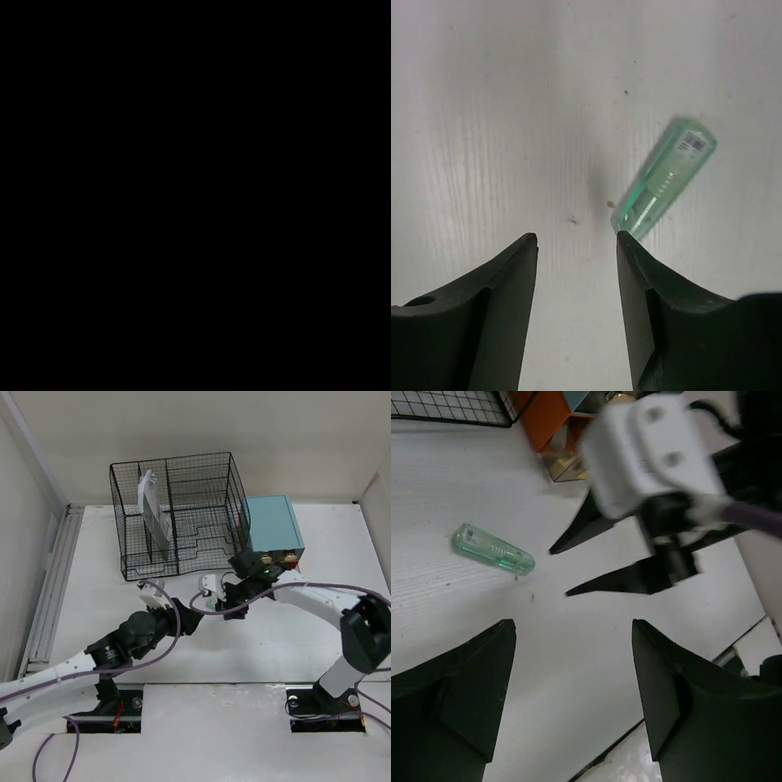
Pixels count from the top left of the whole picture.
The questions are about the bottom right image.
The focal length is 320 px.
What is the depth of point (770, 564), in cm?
68.8
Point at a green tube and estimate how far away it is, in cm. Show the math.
Position in the image: (493, 548)
Edge pixels: (455, 532), (531, 570)
Apparent size = √((531 - 455)² + (570 - 532)²) = 85 px
Actual size ≈ 8.5 cm
Depth = focal length · actual size / apparent size = 320 · 8.5 / 85 = 32.0 cm
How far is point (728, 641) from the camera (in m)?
0.57
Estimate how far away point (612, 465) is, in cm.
12.4
